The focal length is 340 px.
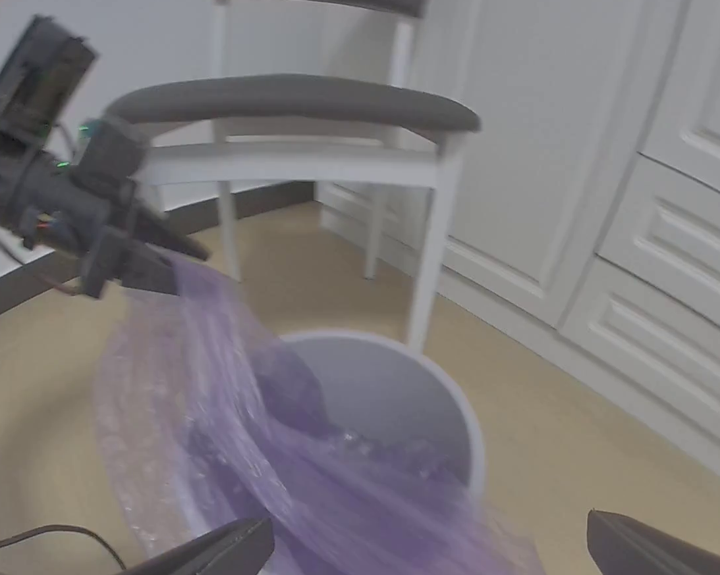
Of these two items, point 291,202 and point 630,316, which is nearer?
point 630,316

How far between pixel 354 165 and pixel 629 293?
1.615 ft

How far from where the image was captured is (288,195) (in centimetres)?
125.7

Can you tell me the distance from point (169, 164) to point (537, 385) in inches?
26.64

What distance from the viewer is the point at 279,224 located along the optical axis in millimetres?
1140

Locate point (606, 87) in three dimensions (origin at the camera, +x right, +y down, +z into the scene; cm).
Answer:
(35.9, -33.0, 41.7)

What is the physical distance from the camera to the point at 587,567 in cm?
29.2

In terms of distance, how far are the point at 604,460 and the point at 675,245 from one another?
0.382 m

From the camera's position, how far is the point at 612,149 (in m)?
0.440

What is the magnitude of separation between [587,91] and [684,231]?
0.880ft

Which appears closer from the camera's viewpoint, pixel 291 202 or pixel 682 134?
pixel 682 134

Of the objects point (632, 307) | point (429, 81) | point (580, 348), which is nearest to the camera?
point (632, 307)

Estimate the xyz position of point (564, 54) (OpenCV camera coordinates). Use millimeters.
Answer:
(307, -395, 448)

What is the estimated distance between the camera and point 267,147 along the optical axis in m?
0.341

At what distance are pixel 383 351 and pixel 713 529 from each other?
2.179ft

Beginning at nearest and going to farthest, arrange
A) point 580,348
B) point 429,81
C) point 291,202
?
1. point 580,348
2. point 429,81
3. point 291,202

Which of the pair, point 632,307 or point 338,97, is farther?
point 632,307

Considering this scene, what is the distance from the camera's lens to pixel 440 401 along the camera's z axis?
280 mm

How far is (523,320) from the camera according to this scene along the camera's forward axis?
66.8cm

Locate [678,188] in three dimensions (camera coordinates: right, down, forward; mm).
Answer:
(458, -172, 372)

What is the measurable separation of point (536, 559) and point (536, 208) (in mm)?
571

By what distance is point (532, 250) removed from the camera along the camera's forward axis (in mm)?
604

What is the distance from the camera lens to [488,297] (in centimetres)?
72.3
